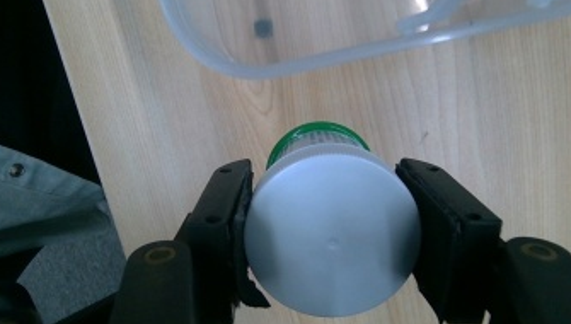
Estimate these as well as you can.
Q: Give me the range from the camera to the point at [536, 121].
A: Somewhere near 248 mm.
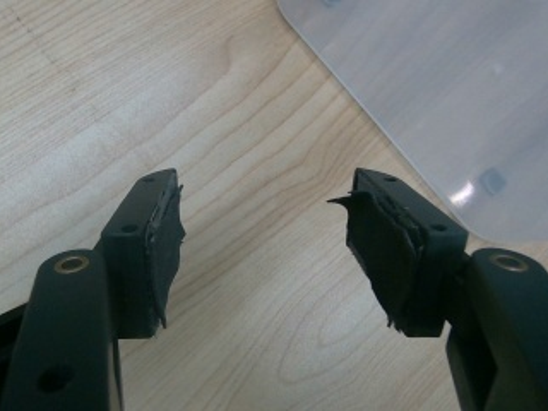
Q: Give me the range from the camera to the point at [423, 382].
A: Somewhere near 160 mm.
